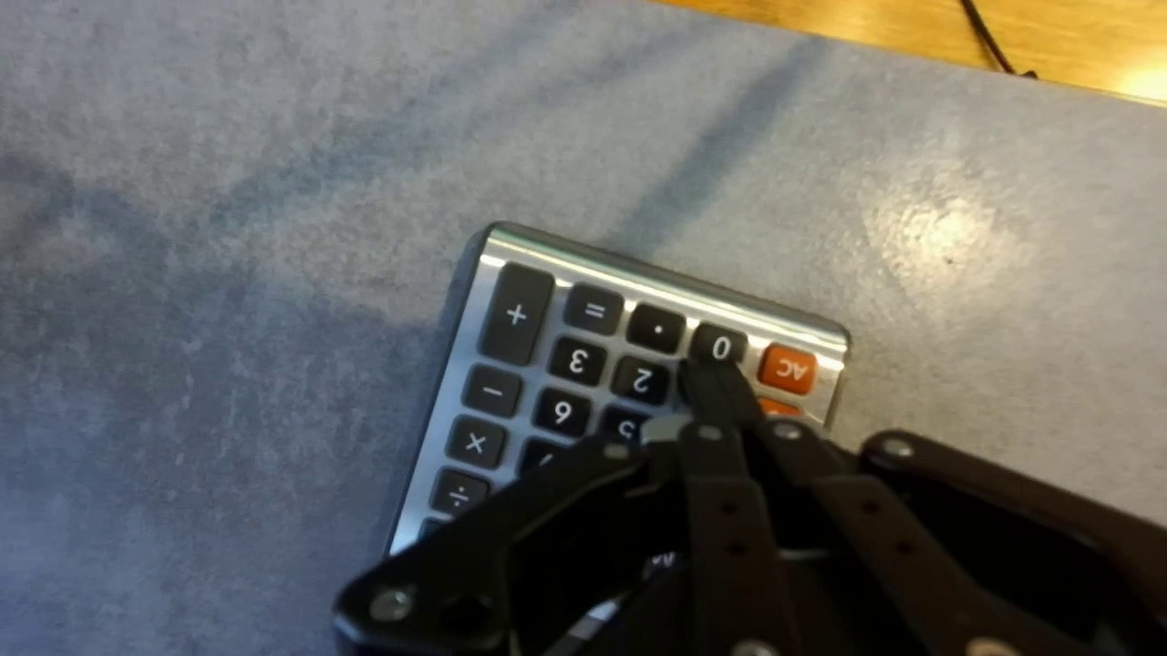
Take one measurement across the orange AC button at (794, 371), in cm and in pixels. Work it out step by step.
Actual size ≈ 1.4 cm
Edges: (762, 362), (814, 377)
Size in the image = sqrt((814 - 762)^2 + (377 - 362)^2) = 54 px
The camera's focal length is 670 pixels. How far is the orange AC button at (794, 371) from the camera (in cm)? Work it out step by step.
Depth = focal length * actual size / size in the image = 670 * 1.4 / 54 = 17.4 cm
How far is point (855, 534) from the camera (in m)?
0.091
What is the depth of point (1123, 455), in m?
0.189
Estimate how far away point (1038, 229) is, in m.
0.186
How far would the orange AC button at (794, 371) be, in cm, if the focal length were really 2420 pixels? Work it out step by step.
Depth = focal length * actual size / size in the image = 2420 * 1.4 / 54 = 62.7 cm
